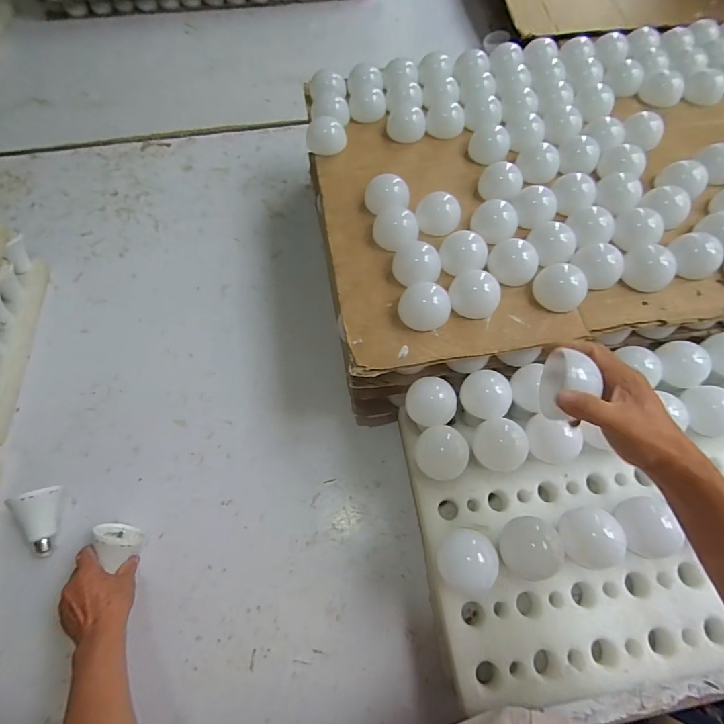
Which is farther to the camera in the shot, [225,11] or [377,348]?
[225,11]

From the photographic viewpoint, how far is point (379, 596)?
551mm

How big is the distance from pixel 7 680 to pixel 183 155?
1007 millimetres

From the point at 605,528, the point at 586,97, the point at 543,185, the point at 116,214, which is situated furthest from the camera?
the point at 116,214

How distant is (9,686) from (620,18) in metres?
1.812

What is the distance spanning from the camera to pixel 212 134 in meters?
0.976

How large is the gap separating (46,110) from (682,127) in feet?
4.649

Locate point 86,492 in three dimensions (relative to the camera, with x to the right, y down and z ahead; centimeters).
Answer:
(-42.2, 20.0, 60.6)

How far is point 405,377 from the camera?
546mm

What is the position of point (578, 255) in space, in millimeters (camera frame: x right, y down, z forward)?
(297, -146, 542)

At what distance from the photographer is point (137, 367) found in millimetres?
700

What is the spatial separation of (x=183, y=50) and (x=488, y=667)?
1.601 m

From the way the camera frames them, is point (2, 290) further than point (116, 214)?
No

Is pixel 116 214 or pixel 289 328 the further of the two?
pixel 116 214

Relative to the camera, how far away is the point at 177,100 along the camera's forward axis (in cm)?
106.8

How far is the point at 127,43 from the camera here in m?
1.197

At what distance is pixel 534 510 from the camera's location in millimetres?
515

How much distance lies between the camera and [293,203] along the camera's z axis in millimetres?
878

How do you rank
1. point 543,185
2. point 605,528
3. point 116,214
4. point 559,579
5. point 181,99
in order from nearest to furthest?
point 605,528 → point 559,579 → point 543,185 → point 116,214 → point 181,99

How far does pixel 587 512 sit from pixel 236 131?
1087 millimetres

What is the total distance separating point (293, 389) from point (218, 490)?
0.193 meters

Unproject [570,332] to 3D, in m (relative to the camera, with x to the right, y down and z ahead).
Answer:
(0.274, -0.038, 0.519)

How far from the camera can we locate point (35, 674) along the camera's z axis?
53.1 cm
